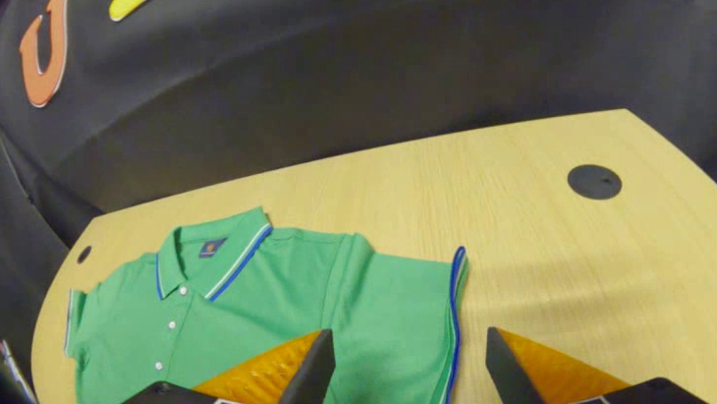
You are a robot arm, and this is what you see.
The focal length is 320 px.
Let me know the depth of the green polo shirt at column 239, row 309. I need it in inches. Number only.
9.7
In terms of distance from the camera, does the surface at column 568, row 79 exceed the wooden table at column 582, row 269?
yes
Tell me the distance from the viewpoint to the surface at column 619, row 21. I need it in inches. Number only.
8.6
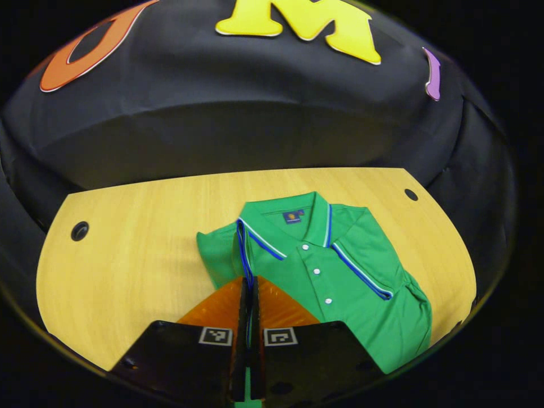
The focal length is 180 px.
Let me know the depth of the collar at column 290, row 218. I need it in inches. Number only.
11.3
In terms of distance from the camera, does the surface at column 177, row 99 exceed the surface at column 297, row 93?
no
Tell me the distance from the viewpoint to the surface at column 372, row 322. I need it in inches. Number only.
6.4
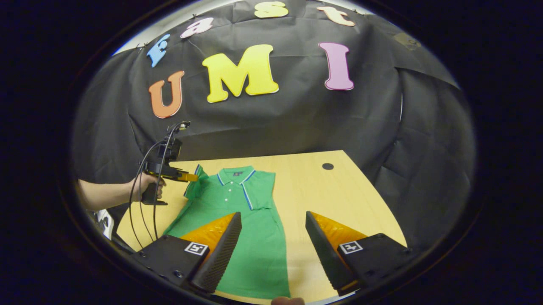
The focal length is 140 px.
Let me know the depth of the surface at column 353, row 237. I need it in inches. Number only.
3.0
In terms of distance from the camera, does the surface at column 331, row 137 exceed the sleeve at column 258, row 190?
yes
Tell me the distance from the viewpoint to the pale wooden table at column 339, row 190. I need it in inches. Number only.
17.3
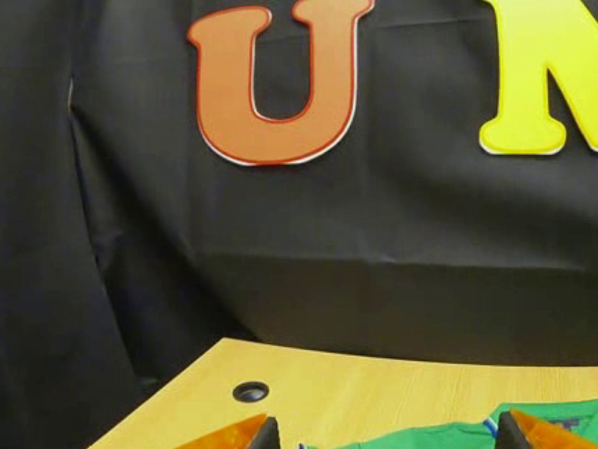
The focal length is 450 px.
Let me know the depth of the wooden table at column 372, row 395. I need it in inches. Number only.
21.4
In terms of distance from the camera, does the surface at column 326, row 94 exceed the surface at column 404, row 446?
yes
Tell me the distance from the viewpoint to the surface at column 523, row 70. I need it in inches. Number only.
19.0
